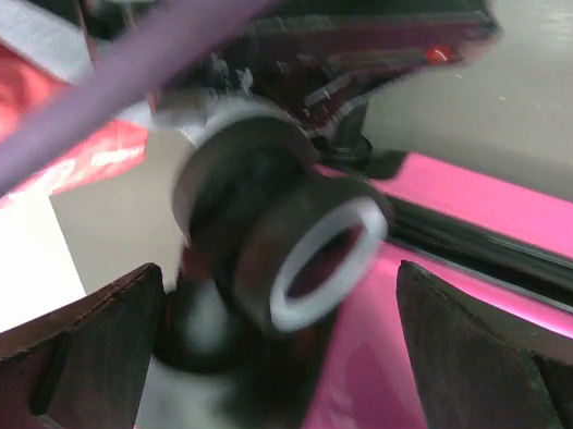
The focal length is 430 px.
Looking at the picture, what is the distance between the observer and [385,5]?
0.09 metres

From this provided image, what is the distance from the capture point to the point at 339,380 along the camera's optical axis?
0.18 m

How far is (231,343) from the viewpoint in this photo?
0.14 metres

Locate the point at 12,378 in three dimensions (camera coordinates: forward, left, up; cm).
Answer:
(6.6, 4.4, -2.6)

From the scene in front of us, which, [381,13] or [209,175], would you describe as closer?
[381,13]

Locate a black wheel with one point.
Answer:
(319,256)

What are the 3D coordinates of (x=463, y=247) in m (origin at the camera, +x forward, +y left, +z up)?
(0.201, -0.083, -0.016)

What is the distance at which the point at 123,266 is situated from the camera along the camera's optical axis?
19.72 inches

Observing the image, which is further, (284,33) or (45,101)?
(45,101)

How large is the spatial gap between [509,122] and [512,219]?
0.214 ft

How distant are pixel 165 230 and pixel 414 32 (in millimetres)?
376

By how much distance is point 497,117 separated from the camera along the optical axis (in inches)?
10.11

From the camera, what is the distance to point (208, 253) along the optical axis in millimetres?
134

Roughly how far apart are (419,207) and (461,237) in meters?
0.03

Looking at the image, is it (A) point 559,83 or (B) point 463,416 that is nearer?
(B) point 463,416

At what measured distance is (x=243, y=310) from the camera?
0.14 metres

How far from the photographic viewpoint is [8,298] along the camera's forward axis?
50.9 cm

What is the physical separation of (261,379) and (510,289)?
4.80 inches
